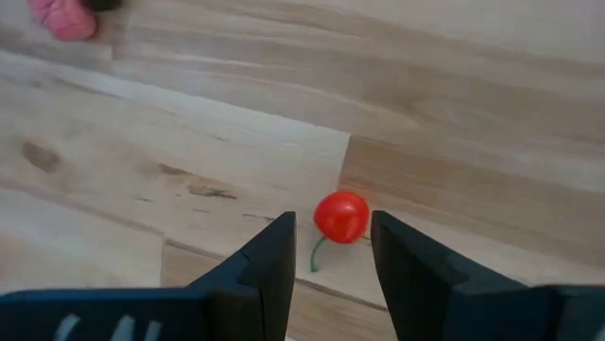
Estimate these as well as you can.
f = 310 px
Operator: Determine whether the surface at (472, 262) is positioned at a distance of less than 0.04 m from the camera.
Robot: nope
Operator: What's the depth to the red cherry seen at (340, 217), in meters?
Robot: Seen from the camera, the red cherry seen at (340, 217) lies at a depth of 0.148 m.
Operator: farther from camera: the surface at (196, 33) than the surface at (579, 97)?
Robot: yep
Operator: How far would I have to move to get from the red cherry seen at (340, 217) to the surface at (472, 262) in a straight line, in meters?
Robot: The distance of the red cherry seen at (340, 217) from the surface at (472, 262) is about 0.082 m.
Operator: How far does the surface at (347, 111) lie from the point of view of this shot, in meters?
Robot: The surface at (347, 111) lies at roughly 0.158 m from the camera.
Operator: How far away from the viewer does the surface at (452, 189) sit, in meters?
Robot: The surface at (452, 189) sits 0.155 m from the camera.
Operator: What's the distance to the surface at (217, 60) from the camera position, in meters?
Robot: In camera coordinates, the surface at (217, 60) has a depth of 0.167 m.
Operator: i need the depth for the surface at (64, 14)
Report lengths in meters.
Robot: Measured from the camera, the surface at (64, 14) is 0.160 m away.
